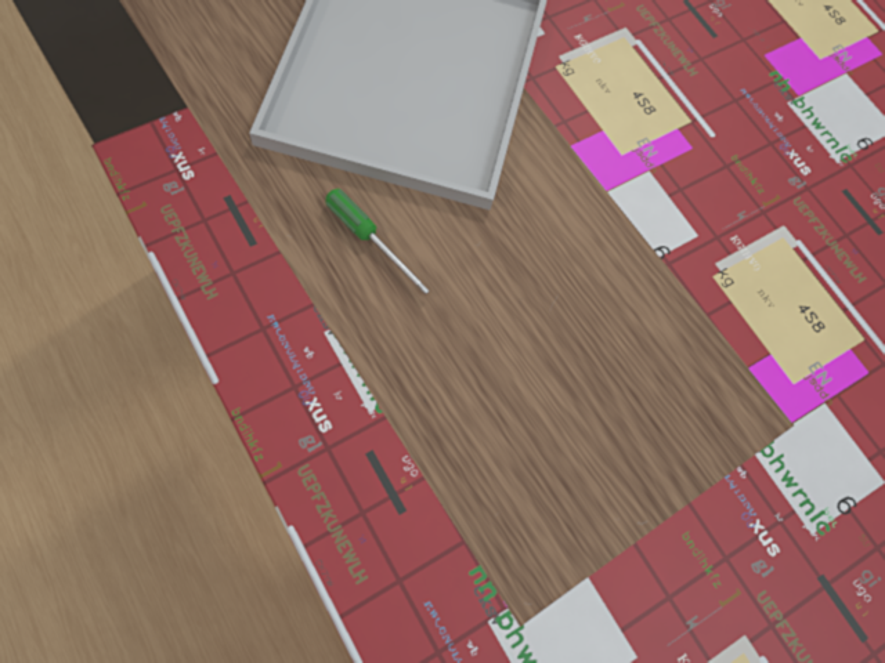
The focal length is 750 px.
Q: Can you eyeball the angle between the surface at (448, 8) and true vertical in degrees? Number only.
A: 90
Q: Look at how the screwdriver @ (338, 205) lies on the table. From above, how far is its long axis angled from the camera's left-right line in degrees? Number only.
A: 47
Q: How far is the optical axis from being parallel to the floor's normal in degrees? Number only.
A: 22
